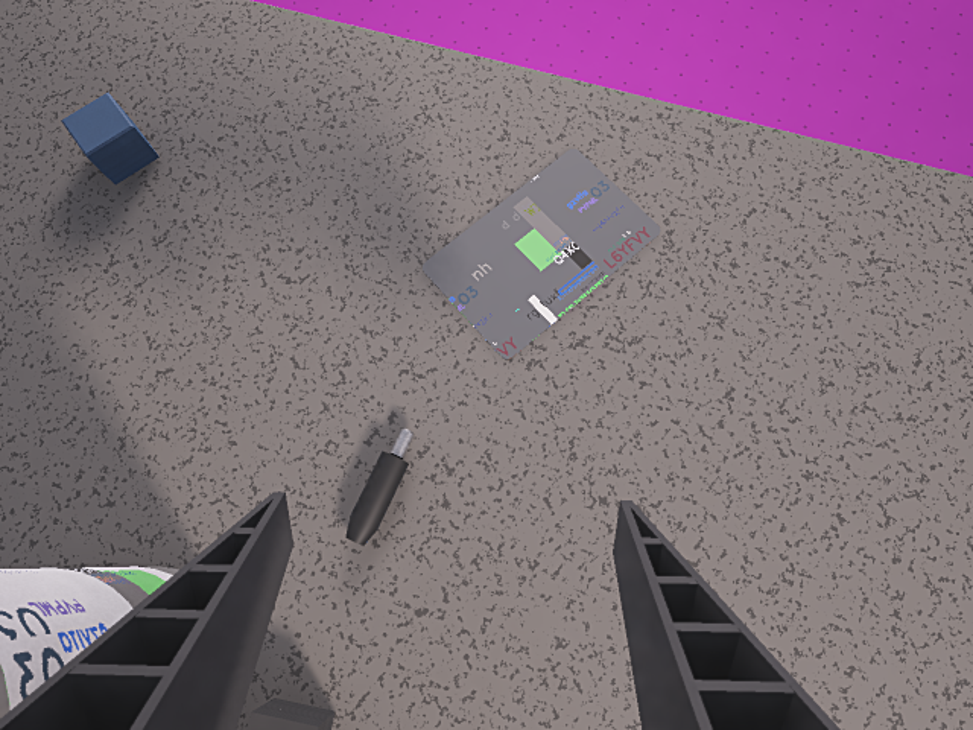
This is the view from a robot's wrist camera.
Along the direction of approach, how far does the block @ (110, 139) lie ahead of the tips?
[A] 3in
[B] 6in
[B] 6in
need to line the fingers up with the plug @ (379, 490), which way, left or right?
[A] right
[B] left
[B] left
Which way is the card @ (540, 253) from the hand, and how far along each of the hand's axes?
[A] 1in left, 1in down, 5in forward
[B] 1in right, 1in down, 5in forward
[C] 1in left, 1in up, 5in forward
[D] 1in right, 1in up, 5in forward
[D] 1in right, 1in up, 5in forward
